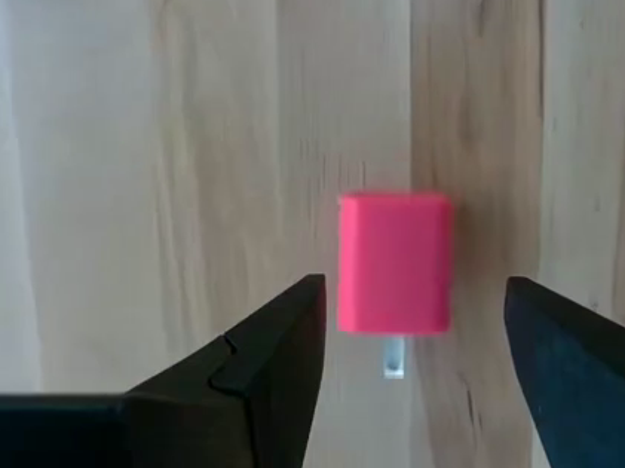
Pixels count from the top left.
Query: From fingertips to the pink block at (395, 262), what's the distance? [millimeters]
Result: 24 mm
